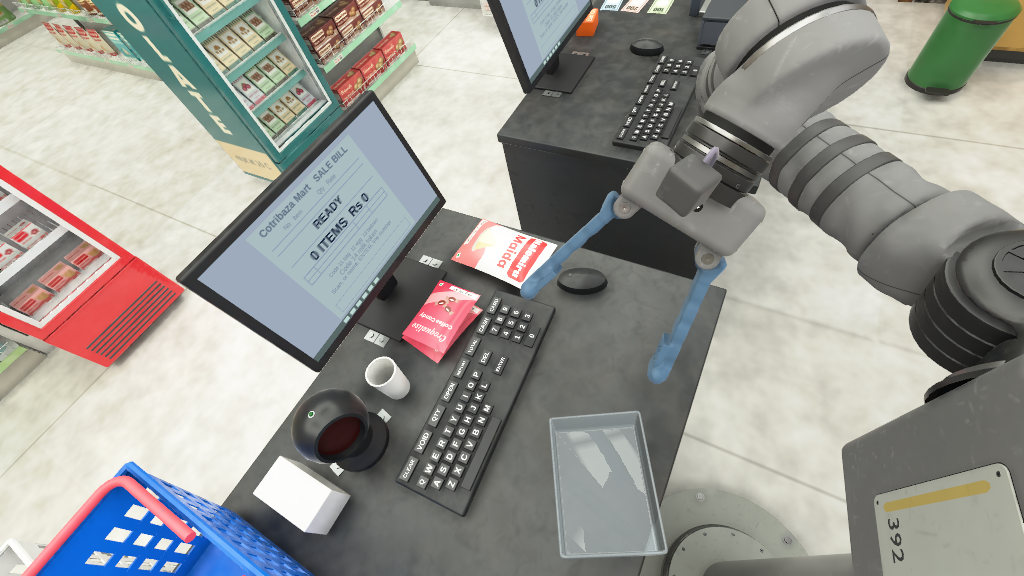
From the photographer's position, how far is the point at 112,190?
2918 millimetres

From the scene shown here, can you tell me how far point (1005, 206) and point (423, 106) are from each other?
2960mm

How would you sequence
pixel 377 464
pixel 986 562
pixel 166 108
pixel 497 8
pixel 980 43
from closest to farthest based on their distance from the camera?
pixel 986 562 < pixel 377 464 < pixel 497 8 < pixel 980 43 < pixel 166 108

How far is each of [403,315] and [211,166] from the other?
2752 mm

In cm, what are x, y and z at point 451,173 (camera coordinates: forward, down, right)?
(243.5, -65.0, -34.4)

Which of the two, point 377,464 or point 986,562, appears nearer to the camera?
point 986,562

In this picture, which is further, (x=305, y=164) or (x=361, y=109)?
(x=361, y=109)

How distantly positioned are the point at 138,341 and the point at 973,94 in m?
4.311

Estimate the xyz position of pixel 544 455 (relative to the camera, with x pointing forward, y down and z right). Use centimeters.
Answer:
(76.2, 29.8, 5.8)

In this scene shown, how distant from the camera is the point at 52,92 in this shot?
13.079ft

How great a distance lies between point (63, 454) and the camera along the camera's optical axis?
6.083 ft

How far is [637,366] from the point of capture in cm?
82.2

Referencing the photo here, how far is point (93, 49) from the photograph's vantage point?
391.9 centimetres

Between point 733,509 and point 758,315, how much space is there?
2.417 feet

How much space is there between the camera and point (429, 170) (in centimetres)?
248.1

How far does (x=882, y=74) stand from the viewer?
2293 millimetres

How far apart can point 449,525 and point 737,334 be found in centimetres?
135.9

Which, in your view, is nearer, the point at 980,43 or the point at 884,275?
the point at 884,275

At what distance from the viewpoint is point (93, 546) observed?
2.030 feet

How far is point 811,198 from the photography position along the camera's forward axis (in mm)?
472

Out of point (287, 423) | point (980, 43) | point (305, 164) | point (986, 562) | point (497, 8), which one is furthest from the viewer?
point (980, 43)

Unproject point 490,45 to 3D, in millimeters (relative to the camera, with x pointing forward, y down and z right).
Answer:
(3135, -1774, -157)

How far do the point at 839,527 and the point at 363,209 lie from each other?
159.7cm
